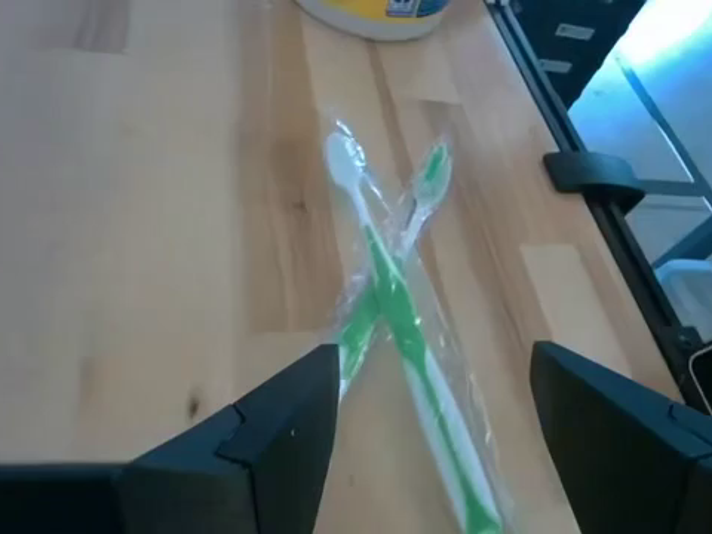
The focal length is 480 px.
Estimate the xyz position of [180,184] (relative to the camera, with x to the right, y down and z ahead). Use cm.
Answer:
(-7.3, -3.4, 20.7)

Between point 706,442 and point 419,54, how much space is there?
0.939 feet

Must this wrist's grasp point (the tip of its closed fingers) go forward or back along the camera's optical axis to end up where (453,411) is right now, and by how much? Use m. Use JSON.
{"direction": "forward", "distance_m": 0.064}

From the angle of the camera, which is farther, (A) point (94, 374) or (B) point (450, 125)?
(B) point (450, 125)

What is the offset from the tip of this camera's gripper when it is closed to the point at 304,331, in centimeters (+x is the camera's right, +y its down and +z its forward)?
(-3.8, 0.4, 7.4)

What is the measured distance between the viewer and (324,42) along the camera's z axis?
28.3 cm

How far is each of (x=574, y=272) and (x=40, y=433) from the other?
0.218 m

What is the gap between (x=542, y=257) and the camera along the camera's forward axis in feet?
0.741

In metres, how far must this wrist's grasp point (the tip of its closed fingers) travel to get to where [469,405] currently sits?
0.080

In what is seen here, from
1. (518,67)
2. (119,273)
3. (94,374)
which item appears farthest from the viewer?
(518,67)

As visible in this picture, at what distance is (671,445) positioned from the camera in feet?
0.191

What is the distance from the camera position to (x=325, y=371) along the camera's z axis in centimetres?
9.0

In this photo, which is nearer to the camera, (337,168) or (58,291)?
(58,291)

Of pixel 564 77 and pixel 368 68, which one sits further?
pixel 564 77

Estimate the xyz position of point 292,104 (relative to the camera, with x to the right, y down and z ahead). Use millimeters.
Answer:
(-32, -83, 249)

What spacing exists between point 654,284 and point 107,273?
0.805 feet

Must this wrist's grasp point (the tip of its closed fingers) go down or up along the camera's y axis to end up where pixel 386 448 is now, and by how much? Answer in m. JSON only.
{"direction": "down", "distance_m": 0.042}

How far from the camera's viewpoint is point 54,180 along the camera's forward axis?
19.7 centimetres

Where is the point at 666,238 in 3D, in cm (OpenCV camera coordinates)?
(101.0, -9.4, 147.2)

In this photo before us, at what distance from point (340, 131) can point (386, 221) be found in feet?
0.197

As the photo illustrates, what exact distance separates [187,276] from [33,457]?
72 millimetres

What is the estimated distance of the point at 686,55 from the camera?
218.8 cm

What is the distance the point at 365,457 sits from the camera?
161 mm

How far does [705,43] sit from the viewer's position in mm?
2300

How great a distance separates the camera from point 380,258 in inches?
7.45

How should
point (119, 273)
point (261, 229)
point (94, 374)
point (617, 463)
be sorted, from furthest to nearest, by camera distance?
1. point (261, 229)
2. point (119, 273)
3. point (94, 374)
4. point (617, 463)

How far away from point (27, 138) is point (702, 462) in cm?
24.3
